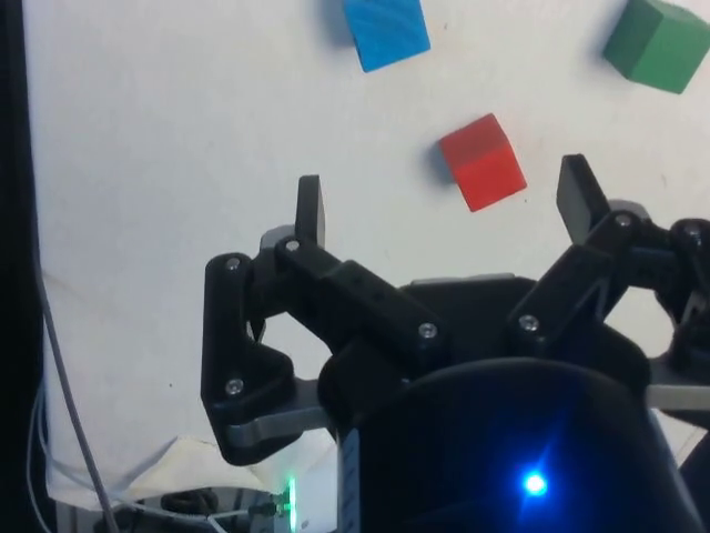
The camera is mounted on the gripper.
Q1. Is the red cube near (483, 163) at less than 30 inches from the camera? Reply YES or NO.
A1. YES.

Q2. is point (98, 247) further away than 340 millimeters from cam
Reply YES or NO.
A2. YES.

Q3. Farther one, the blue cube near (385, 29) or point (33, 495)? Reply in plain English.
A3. Of the blue cube near (385, 29) and point (33, 495), the one with the larger depth is point (33, 495).

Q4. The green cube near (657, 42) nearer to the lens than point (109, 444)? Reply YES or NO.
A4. YES.

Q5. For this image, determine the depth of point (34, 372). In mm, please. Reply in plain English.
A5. In camera coordinates, point (34, 372) has a depth of 697 millimeters.

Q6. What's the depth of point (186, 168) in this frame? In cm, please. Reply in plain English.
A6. The range from the camera to point (186, 168) is 56.2 centimeters.

